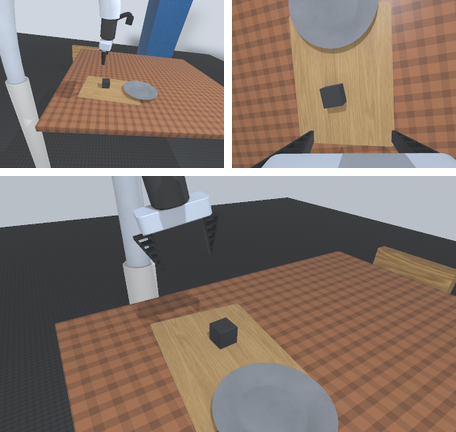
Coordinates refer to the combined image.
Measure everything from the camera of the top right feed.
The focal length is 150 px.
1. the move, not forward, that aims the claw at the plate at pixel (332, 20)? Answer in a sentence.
Adjust 3.1 centimetres left and 16.4 centimetres up.
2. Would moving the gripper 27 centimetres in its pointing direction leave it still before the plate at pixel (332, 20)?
no
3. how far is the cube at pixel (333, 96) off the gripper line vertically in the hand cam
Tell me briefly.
1.7 centimetres up in the tool frame.
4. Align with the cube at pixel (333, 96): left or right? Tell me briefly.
Left, as far as I can tell.
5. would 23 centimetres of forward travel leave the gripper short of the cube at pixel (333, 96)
no
